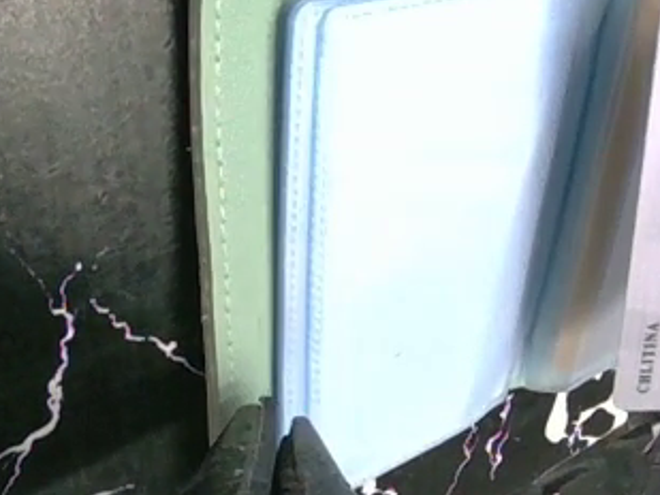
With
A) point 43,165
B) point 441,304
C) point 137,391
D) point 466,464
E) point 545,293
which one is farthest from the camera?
point 466,464

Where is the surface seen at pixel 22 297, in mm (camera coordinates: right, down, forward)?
(-42, 7, 124)

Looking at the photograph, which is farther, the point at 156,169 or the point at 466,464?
the point at 466,464

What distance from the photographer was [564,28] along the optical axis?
0.160 meters

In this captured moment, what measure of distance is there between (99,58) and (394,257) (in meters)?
0.063

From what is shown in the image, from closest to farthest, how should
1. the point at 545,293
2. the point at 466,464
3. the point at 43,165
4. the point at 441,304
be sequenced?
the point at 43,165 → the point at 441,304 → the point at 545,293 → the point at 466,464

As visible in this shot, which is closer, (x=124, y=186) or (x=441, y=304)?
(x=124, y=186)

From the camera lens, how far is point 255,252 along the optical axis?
14.1 centimetres

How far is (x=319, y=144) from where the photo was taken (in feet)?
0.446

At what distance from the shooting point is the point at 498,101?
0.157 meters

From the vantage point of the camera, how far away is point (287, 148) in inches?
5.24

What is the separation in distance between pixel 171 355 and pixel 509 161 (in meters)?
0.068

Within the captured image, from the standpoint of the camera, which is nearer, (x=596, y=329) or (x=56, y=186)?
(x=56, y=186)

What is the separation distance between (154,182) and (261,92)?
0.064 ft

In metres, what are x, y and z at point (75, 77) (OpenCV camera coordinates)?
(-0.032, -0.021, 0.116)

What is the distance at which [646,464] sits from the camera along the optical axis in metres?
0.302

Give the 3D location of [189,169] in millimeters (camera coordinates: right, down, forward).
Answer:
(-20, -11, 133)

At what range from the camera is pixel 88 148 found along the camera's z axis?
12.1 centimetres

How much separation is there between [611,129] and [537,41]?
29mm

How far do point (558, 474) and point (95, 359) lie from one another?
0.168 m

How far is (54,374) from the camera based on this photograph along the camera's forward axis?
0.438 feet

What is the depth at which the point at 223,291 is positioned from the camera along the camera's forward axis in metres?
0.141
